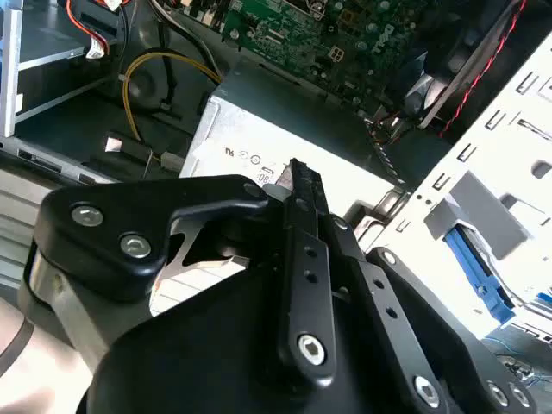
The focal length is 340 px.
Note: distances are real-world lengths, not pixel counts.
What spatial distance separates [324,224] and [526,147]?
0.355 meters

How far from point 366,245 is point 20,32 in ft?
0.785

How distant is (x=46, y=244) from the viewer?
70mm

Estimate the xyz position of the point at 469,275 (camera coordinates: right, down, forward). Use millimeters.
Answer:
(190, 69, 331)

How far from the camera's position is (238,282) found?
3.23 inches

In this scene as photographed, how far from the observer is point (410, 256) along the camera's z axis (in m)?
0.456

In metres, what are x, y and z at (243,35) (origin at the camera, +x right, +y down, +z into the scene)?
(-0.028, -0.153, 0.307)

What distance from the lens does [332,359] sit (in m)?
0.062

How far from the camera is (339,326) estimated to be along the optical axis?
8.1cm

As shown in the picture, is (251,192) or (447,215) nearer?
(251,192)

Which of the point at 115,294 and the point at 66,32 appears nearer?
the point at 115,294

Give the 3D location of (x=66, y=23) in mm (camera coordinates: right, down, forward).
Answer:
(-172, -150, 279)

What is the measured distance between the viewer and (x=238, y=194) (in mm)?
110

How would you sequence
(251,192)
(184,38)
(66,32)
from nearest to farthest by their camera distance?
(251,192) < (66,32) < (184,38)

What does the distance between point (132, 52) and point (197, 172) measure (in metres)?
0.175

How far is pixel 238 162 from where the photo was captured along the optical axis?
0.723 feet

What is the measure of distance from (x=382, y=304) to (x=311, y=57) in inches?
11.11

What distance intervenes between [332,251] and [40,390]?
17.53 inches

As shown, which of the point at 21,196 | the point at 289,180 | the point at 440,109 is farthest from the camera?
the point at 21,196

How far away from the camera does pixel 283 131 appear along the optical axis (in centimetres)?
20.8

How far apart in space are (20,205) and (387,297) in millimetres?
251

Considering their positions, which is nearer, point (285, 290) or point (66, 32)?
point (285, 290)

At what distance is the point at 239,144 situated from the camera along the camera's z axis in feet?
0.702
